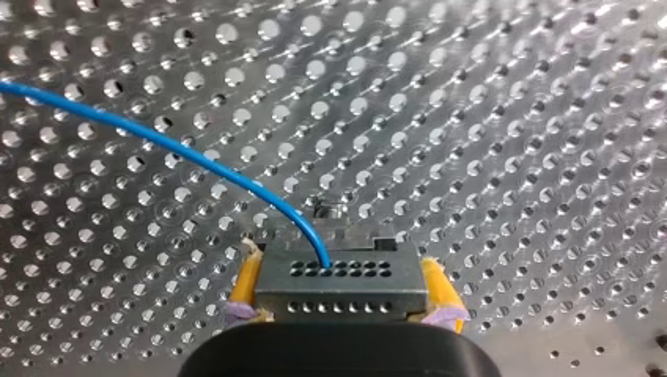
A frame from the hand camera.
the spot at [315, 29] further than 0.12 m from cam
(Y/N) Y
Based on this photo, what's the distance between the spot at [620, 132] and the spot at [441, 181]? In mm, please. 94 mm
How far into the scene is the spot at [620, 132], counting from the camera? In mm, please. 246 mm
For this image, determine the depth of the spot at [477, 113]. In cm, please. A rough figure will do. 24 cm
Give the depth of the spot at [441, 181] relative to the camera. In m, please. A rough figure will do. 0.26 m
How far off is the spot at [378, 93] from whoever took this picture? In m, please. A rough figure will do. 0.24 m
